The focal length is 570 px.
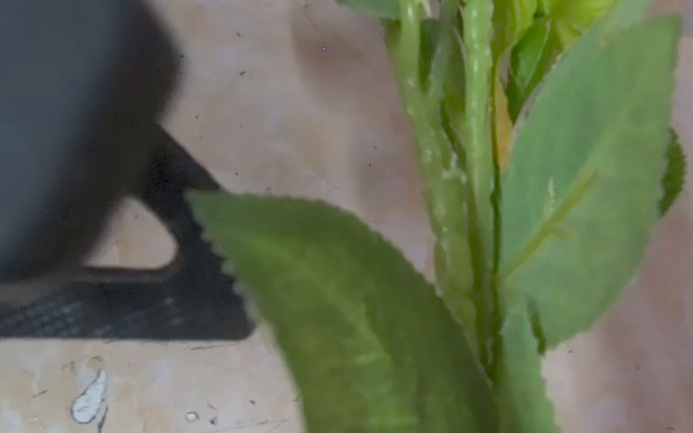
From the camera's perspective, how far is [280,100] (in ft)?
0.90

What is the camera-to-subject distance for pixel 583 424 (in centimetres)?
20.3

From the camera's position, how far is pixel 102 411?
0.692ft

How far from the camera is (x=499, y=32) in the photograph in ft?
0.32

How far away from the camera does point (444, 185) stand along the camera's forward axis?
0.09 m

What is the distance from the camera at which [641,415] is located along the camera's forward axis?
20.5 centimetres

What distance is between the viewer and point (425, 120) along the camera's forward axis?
0.304ft

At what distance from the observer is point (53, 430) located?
0.684 ft

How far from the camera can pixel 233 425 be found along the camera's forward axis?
0.21 meters
